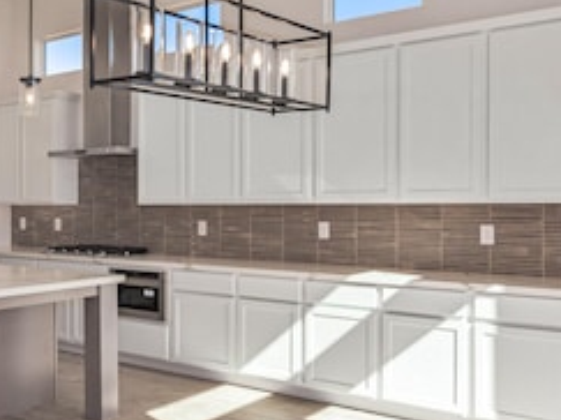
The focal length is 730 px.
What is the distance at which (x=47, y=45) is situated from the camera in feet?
23.6

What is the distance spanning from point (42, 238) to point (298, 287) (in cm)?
328

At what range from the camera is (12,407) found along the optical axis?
4169mm

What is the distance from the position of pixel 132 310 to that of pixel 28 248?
2005 millimetres

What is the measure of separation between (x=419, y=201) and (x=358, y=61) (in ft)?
3.28

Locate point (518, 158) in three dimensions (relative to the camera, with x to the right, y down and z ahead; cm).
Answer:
(129, -29, 453)

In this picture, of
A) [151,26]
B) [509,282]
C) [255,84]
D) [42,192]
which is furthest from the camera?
[42,192]

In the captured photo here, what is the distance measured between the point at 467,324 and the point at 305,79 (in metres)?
1.67

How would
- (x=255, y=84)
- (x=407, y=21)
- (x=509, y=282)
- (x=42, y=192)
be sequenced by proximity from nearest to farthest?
(x=255, y=84), (x=509, y=282), (x=407, y=21), (x=42, y=192)

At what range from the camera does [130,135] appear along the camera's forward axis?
625 cm

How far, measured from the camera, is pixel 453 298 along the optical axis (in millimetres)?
4393

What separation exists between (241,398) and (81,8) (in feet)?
13.3

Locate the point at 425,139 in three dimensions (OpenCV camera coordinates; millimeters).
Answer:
(850, -434, 4795)

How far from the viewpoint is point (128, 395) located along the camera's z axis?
189 inches

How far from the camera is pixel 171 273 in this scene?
5387 millimetres

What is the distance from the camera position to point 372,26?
540 centimetres

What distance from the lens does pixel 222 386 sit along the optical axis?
16.9 feet

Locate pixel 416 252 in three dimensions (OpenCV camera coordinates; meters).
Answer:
(0.86, 0.29, 5.18)

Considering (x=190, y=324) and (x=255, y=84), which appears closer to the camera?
(x=255, y=84)

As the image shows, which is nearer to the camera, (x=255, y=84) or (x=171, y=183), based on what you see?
(x=255, y=84)

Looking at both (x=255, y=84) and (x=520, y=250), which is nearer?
(x=255, y=84)

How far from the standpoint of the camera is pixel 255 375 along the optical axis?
16.6 ft

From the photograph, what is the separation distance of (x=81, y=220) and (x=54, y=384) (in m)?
2.54
